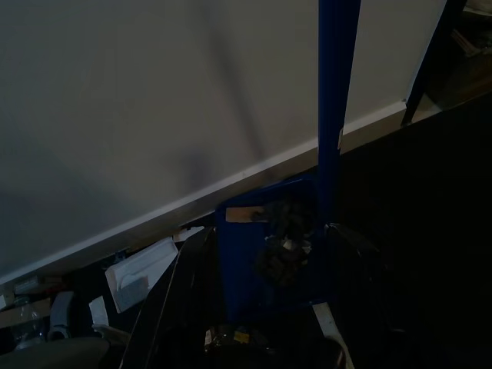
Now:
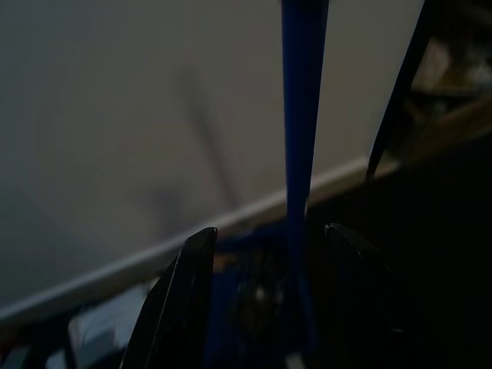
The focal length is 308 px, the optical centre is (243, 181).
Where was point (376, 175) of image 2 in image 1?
[413, 121]
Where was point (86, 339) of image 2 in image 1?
[122, 287]
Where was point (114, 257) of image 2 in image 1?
[142, 210]
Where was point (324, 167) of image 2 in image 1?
[358, 114]
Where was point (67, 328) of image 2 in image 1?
[105, 276]
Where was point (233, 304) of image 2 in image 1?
[261, 254]
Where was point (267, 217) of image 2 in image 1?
[294, 168]
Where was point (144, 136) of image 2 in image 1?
[164, 78]
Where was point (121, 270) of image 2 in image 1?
[150, 223]
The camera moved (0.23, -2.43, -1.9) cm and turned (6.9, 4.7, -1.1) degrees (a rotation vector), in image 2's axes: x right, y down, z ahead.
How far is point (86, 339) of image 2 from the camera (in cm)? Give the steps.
Match in image 1: (122, 287)
Lens distortion: small
With the camera's turn undone = (122, 287) rotated by (-6.9, -4.7, 1.1) degrees = (82, 333)
Disparity in y = 333 - 339 = -6 px, too small to triangulate
Depth by eye ≈ 63.2 cm
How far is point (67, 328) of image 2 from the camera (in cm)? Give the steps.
Match in image 1: (105, 276)
Lens distortion: small
With the camera's turn undone = (105, 276) rotated by (-6.9, -4.7, 1.1) degrees = (64, 320)
Disparity in y = 320 - 328 = -8 px, too small to triangulate
Depth by eye ≈ 65.4 cm
